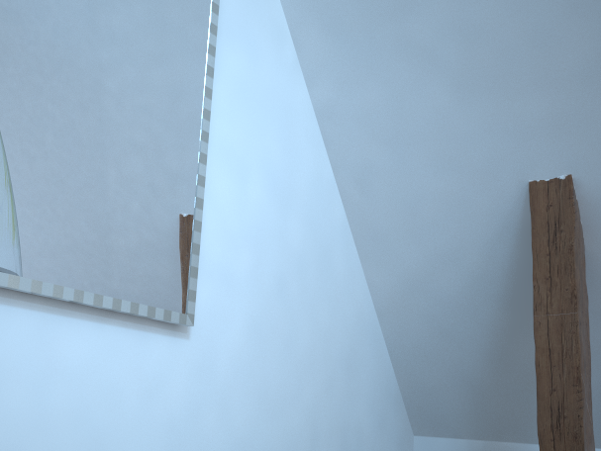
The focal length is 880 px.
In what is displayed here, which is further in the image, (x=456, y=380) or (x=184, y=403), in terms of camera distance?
(x=456, y=380)

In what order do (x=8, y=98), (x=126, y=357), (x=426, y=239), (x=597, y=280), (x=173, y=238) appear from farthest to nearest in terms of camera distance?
(x=426, y=239) > (x=597, y=280) > (x=173, y=238) > (x=126, y=357) > (x=8, y=98)

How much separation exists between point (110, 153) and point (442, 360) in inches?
75.8

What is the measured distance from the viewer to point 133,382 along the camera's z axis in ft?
7.99

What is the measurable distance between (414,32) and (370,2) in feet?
0.61

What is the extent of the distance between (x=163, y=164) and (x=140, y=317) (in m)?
0.46

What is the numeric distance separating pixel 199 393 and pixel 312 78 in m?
1.32

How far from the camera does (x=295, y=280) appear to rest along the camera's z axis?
3230 millimetres

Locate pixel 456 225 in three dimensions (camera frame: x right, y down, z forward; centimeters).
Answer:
(59, 0, 340)

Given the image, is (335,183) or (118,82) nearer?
(118,82)

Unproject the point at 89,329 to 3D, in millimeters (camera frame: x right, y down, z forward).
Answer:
(-563, 279, 2307)

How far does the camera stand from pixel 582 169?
3.09m

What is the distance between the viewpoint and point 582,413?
304 centimetres

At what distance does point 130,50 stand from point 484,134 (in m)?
1.34

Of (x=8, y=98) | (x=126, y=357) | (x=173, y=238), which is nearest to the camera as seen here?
(x=8, y=98)

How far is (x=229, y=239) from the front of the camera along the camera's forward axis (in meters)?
2.89

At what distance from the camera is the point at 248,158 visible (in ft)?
9.90

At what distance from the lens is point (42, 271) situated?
2135 mm

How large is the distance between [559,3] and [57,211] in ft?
5.62

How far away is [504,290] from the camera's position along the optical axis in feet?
11.3

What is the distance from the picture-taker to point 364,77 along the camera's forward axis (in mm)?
3277

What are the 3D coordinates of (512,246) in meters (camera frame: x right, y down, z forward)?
(0.79, 0.08, 3.35)

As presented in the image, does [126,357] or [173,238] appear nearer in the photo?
[126,357]
